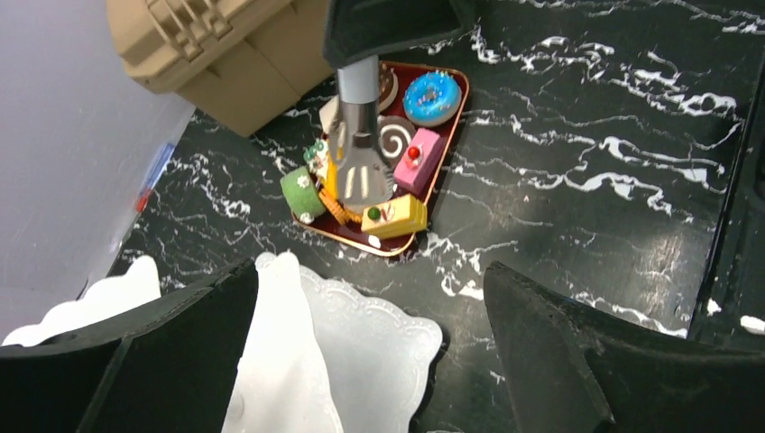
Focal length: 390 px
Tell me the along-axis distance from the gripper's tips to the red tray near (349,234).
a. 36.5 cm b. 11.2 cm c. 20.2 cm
c
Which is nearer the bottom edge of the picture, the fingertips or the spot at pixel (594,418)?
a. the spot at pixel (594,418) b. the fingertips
a
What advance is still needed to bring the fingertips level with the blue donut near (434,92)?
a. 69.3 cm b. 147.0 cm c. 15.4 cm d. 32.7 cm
d
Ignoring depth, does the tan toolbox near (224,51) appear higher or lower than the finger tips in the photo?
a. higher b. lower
a
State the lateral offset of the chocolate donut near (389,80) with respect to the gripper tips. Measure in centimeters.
right by 2.0 cm
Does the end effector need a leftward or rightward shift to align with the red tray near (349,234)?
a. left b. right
a
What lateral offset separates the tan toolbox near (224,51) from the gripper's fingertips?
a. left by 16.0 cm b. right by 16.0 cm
a
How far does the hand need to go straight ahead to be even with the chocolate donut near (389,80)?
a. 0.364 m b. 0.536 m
a
